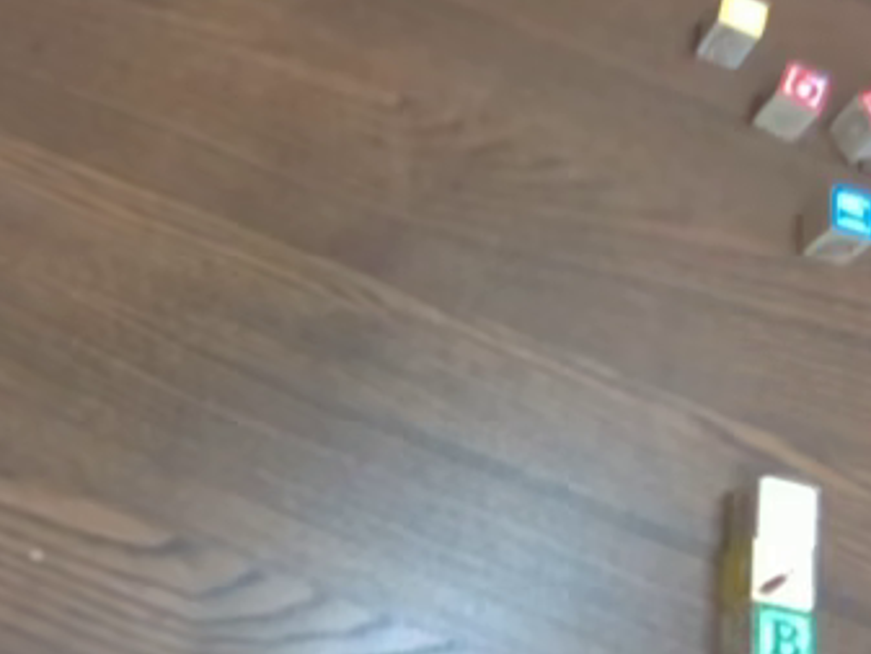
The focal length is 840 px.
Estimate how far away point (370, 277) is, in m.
0.443
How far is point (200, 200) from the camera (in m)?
0.442
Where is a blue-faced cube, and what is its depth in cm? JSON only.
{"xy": [843, 226], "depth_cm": 47.3}
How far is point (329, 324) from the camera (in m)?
0.429
